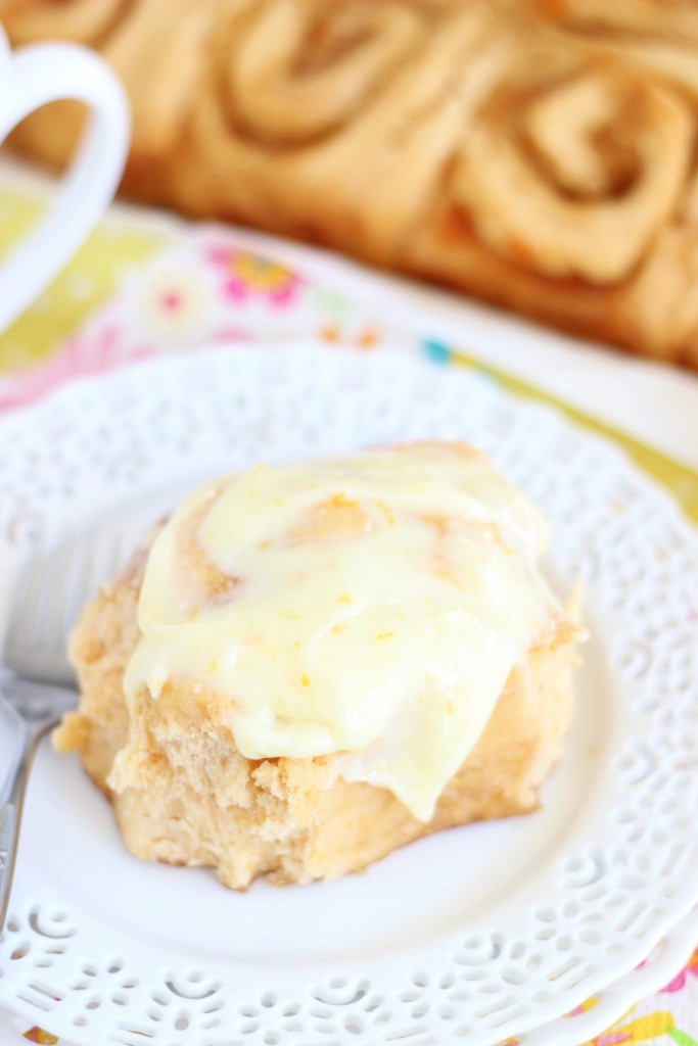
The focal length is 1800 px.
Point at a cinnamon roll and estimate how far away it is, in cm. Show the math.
Pixel: (326, 665)
Edges: (84, 761), (544, 581)
Span in pixels = sqrt((544 - 84)^2 + (761 - 581)^2) = 494 px
Real span ≈ 8.6 cm
Depth = focal length * real span / span in pixels = 1800 * 8.6 / 494 = 31.3 cm
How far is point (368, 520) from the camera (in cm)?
32.2
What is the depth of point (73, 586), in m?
0.358
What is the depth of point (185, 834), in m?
0.316
